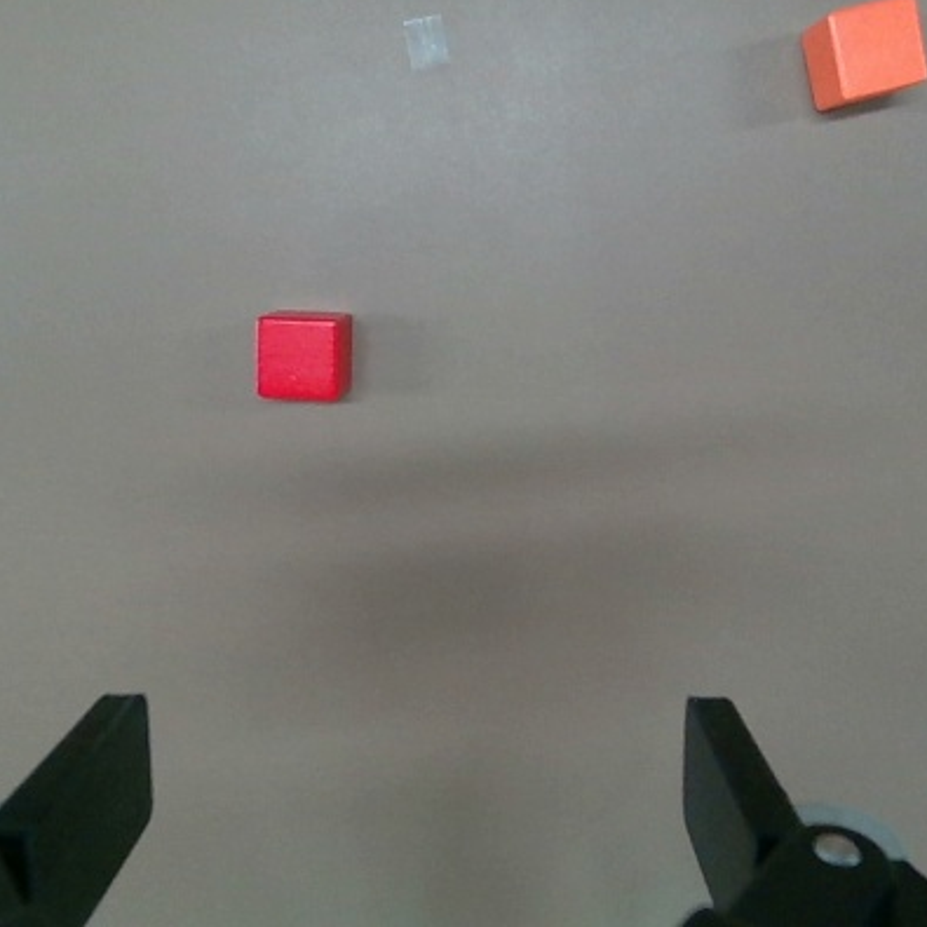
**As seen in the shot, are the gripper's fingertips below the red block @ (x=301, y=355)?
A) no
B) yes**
B)

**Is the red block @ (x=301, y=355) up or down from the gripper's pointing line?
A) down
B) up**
B)

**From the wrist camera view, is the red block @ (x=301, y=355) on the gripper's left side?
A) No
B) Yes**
B)

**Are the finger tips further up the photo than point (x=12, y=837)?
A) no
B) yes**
B)

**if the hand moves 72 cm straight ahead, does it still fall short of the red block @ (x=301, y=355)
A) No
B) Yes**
A)

